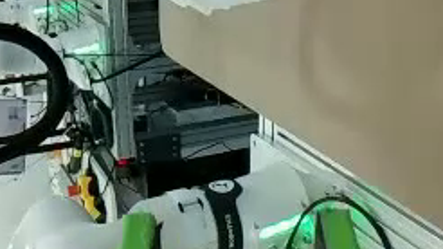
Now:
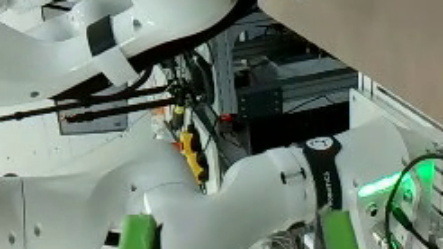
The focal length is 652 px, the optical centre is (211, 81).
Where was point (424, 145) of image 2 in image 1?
[323, 188]
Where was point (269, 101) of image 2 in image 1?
[167, 146]
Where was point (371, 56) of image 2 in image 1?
[275, 99]
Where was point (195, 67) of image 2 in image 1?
[94, 111]
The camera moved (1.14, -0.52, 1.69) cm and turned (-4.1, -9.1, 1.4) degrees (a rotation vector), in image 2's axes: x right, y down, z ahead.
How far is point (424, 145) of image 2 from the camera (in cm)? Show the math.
In image 1: (323, 188)
Lens distortion: too large to triangulate
Estimated depth ≈ 84.4 cm
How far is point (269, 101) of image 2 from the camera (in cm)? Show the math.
In image 1: (167, 146)
Lens distortion: small
Corrected for the turn = (167, 146) rotated by (4.1, 9.1, -1.4) degrees = (272, 99)
Parallax in x = 272 - 269 = 3 px, too small to triangulate
Estimated depth ≈ 222.0 cm
